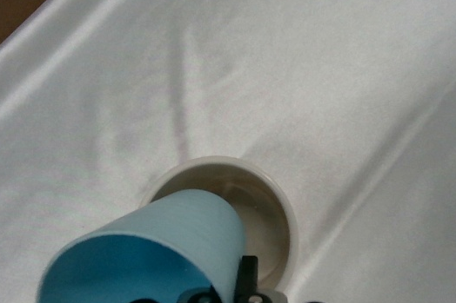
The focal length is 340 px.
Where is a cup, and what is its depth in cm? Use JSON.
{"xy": [143, 267], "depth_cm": 18.8}
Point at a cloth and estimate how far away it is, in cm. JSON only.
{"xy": [370, 76], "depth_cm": 28.6}
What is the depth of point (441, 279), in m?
0.25
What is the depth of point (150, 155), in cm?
28.8
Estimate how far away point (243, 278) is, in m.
0.14
